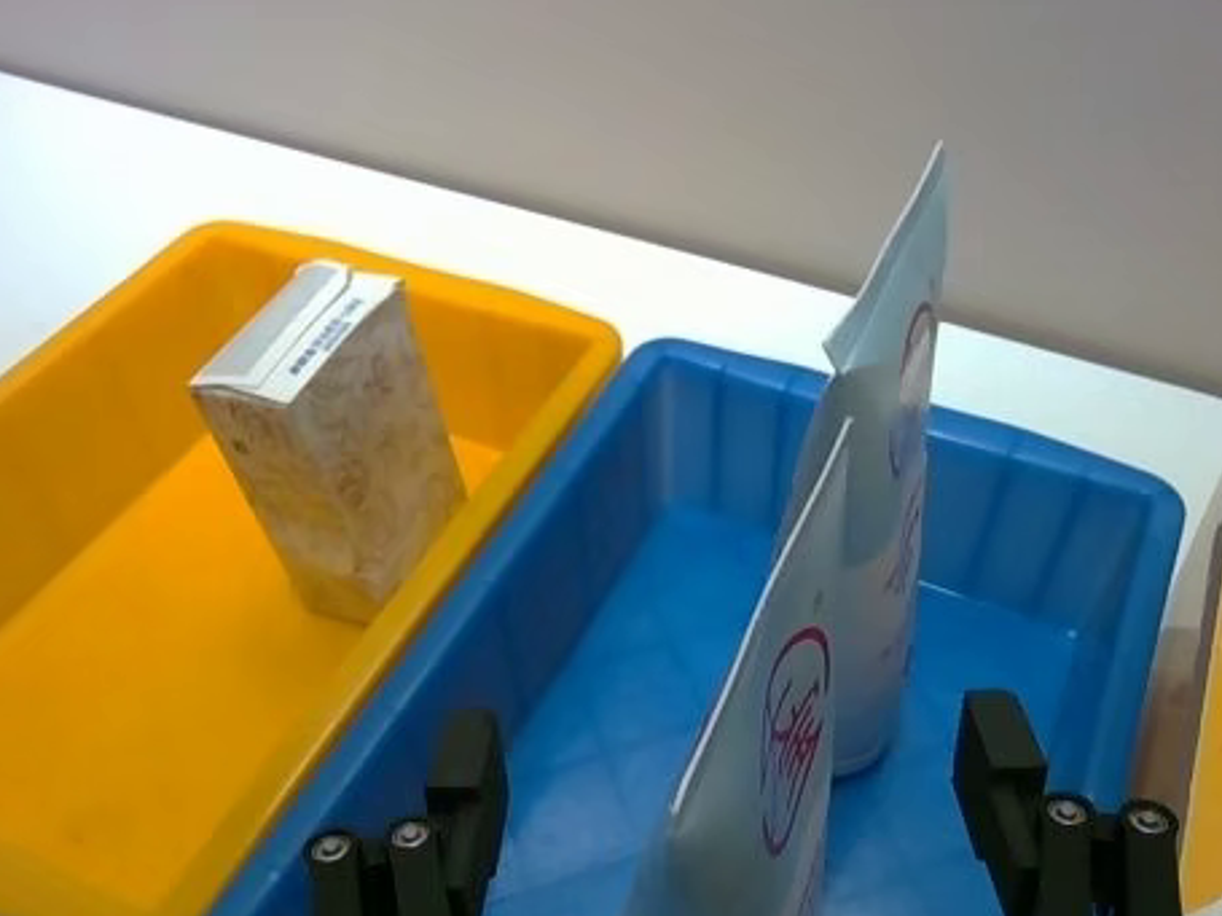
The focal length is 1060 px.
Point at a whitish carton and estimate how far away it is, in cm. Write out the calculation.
Position in the image: (329, 436)
Opposite edges: (242, 493), (437, 389)
Span in the image = sqrt((437 - 242)^2 + (493 - 389)^2) = 221 px
Physical span: about 6.4 cm
Depth = focal length * physical span / span in the image = 1060 * 6.4 / 221 = 30.7 cm
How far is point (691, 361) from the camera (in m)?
0.336
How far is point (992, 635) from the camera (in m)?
0.351
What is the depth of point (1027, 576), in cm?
34.2
